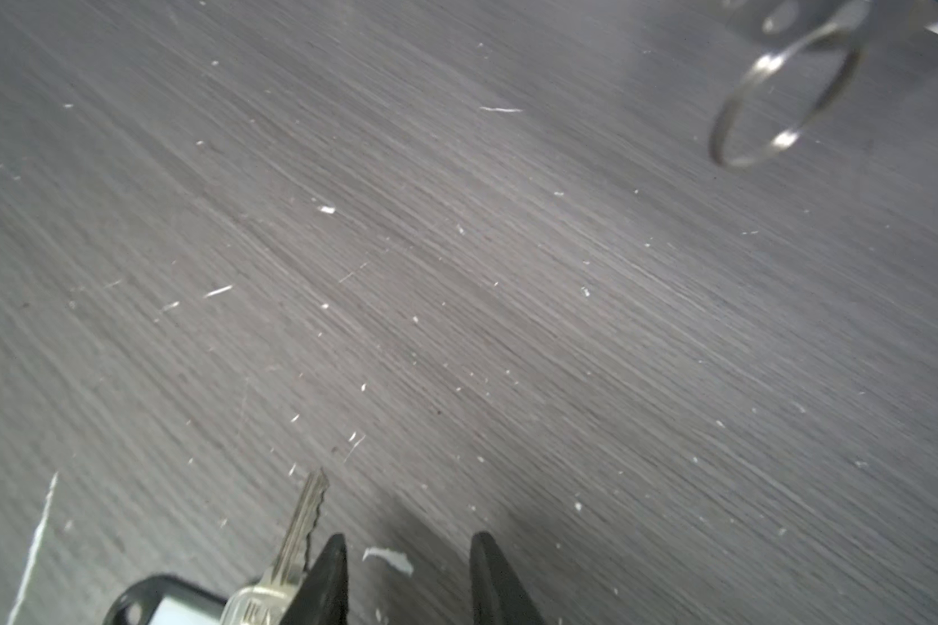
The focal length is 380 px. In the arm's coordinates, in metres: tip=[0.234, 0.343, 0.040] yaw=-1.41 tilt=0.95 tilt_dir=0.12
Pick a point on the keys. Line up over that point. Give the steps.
Keys: at (294, 539)
Spot straight below the gripper: (415, 551)
Offset right in the picture ≈ -0.038 m
Offset up in the picture ≈ 0.003 m
Picture right, in the arm's axes = (cos(yaw), sin(yaw)) = (cos(-1.41), sin(-1.41)) = (0.160, -0.987)
Picture up, in the arm's axes = (-sin(yaw), cos(yaw)) = (0.987, 0.160)
Move = offset right × picture right + offset up × picture up = -0.038 × (0.160, -0.987) + 0.003 × (0.987, 0.160) = (-0.003, 0.038) m
Target = tip + move = (0.234, 0.343) + (-0.003, 0.038) = (0.231, 0.381) m
Distance to move = √((-0.003)² + 0.038²) = 0.038 m
Lined up before the move (within 0.02 m)? 0.038 ≥ 0.02, so no
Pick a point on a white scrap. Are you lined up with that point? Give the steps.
White scrap: at (387, 558)
Spot straight below the gripper: (415, 551)
Offset right in the picture ≈ -0.009 m
Offset up in the picture ≈ -0.002 m
Picture right, in the arm's axes = (cos(yaw), sin(yaw)) = (cos(-1.41), sin(-1.41)) = (0.160, -0.987)
Picture up, in the arm's axes = (-sin(yaw), cos(yaw)) = (0.987, 0.160)
Move = offset right × picture right + offset up × picture up = -0.009 × (0.160, -0.987) + (-0.002) × (0.987, 0.160) = (-0.003, 0.009) m
Target = tip + move = (0.234, 0.343) + (-0.003, 0.009) = (0.231, 0.352) m
Distance to move = √((-0.003)² + 0.009²) = 0.009 m
Lined up (within 0.02 m)? 0.009 < 0.02, so yes
